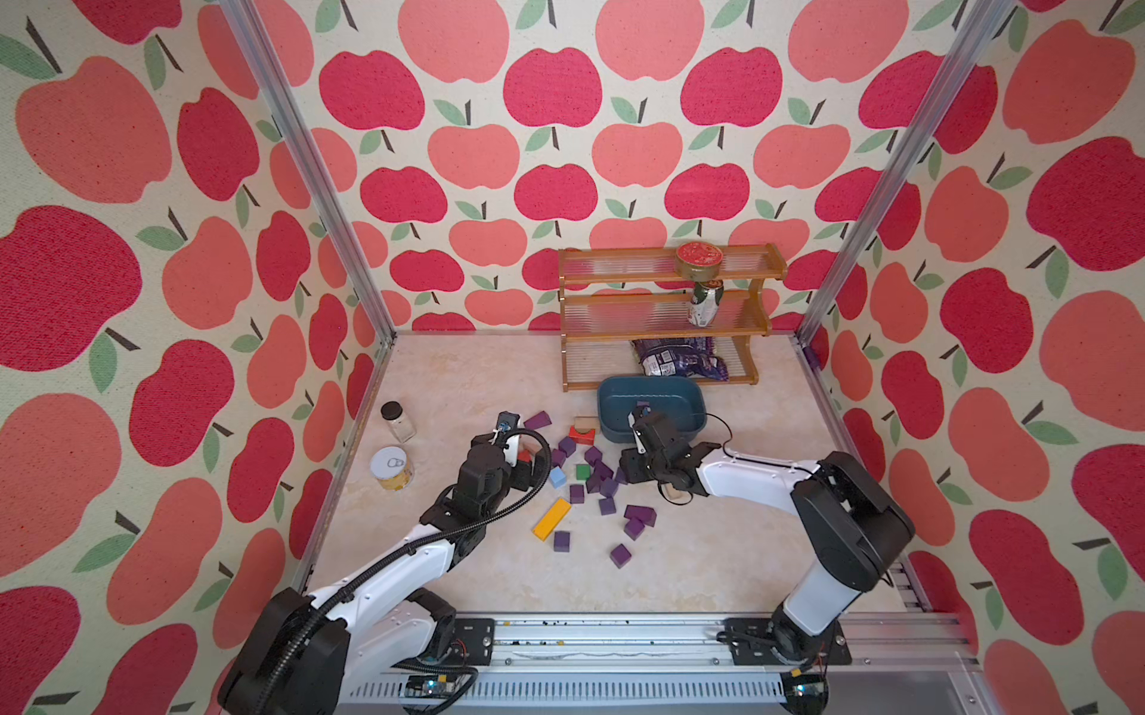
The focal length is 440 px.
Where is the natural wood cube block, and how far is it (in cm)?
(584, 425), 101.4 cm
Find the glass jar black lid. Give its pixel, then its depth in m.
(392, 412), 0.943 m
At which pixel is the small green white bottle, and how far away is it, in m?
(705, 300), 0.963 m
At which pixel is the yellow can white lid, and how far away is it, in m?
(390, 465), 0.913 m
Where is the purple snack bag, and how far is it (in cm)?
(658, 356), 108.9 cm
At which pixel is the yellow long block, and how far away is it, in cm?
(556, 512), 90.1 cm
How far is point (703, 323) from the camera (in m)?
1.013
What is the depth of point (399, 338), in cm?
123.6
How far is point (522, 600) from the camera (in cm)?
80.3
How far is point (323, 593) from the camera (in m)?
0.463
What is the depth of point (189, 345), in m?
0.624
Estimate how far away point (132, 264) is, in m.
0.538
